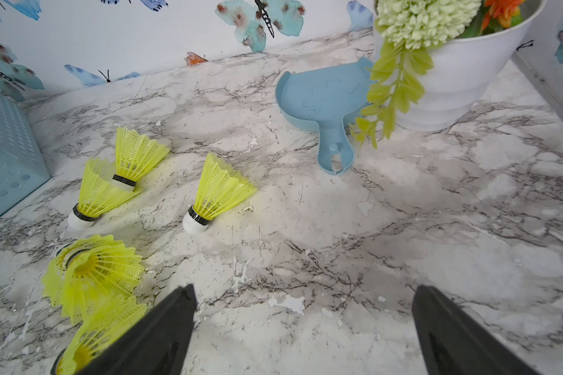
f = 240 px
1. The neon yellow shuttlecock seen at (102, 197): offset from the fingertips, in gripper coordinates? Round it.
left: 23cm, down: 6cm, forward: 17cm
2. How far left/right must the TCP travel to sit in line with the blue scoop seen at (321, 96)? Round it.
right: 3cm
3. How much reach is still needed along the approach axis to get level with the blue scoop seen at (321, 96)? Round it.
28cm
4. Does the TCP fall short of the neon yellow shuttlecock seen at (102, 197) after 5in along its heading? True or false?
true
